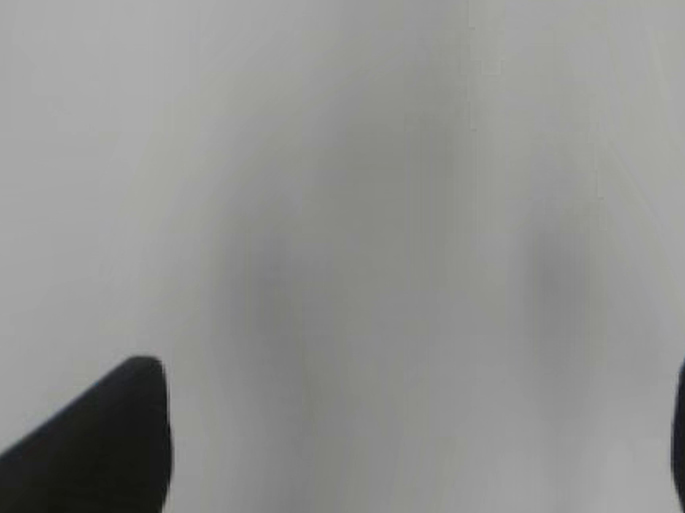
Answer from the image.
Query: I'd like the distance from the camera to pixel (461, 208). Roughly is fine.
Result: Maybe 29 centimetres.
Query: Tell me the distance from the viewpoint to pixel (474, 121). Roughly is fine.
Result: Its depth is about 30 centimetres.
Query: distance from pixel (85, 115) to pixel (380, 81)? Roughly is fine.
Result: roughly 13 centimetres
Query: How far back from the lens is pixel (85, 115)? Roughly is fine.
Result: It's roughly 33 centimetres from the lens.
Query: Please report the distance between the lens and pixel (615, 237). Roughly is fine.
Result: 28 centimetres.
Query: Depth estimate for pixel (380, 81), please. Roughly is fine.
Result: About 31 centimetres.
